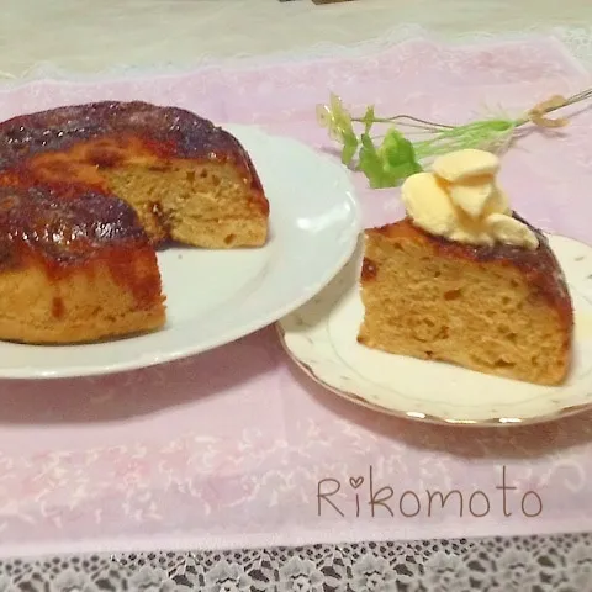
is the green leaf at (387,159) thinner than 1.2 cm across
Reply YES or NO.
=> NO.
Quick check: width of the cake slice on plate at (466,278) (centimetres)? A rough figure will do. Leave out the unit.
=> 7
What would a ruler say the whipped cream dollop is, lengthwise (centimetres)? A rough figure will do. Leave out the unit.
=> 5
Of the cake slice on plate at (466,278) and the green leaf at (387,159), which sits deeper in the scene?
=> green leaf
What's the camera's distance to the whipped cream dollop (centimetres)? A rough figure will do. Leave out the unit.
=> 49
